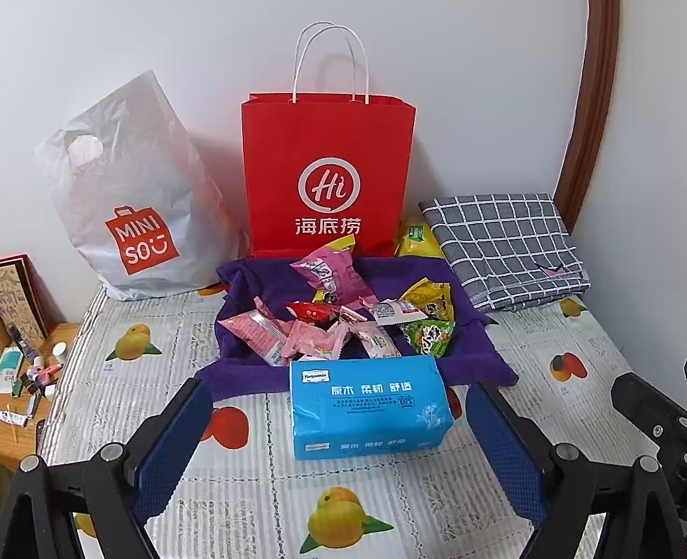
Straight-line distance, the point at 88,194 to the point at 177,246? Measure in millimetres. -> About 148 mm.
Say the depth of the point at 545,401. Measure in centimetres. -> About 35.9 cm.
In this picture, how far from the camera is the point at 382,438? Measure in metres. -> About 0.284 m.
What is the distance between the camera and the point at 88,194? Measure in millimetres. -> About 318 mm.
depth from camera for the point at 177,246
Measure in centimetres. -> About 40.8 cm.
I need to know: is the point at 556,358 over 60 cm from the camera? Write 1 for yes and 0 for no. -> 0
